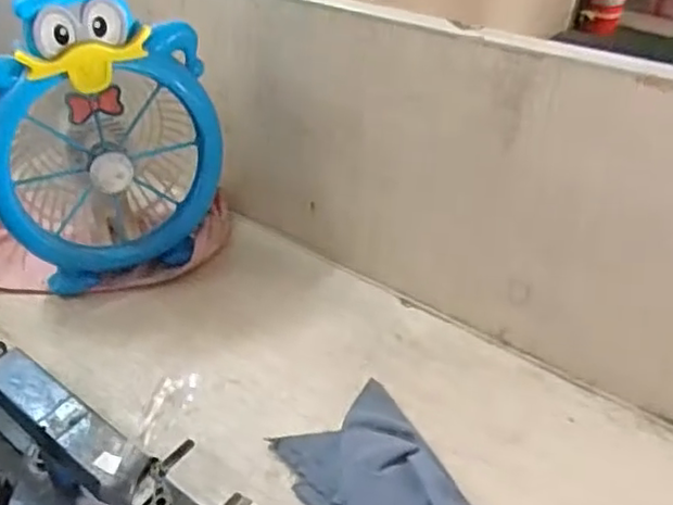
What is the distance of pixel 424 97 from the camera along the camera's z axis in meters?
0.60

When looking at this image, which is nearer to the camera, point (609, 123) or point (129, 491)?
point (129, 491)

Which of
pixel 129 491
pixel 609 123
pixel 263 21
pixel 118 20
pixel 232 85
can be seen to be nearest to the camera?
pixel 129 491

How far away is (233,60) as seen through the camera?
70.2cm

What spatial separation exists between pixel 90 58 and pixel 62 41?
0.03 meters

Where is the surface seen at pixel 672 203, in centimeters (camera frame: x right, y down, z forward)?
(22.0, -3.2, 52.9)

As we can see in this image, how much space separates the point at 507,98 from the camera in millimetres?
558

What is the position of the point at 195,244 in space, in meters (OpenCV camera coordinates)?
(-0.149, -0.008, 0.727)

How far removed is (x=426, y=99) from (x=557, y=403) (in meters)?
0.27

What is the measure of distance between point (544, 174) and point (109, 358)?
1.312ft

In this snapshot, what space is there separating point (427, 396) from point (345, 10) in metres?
0.33

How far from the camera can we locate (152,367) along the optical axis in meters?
0.63

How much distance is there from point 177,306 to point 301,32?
0.29 meters

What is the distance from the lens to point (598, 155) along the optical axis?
0.54 m

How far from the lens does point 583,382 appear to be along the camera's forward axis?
651 mm

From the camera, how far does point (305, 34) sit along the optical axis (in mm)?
627

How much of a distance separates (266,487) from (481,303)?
0.857ft

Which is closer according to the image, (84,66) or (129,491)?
(129,491)

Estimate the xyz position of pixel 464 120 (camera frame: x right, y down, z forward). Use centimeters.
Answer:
(9.6, -10.4, 58.9)

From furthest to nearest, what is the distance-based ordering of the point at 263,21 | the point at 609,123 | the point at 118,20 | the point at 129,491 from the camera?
the point at 263,21 > the point at 118,20 > the point at 609,123 > the point at 129,491

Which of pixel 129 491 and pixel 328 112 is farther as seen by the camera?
pixel 328 112

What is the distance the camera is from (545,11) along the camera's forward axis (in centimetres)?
276.2

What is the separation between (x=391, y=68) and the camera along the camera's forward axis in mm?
603
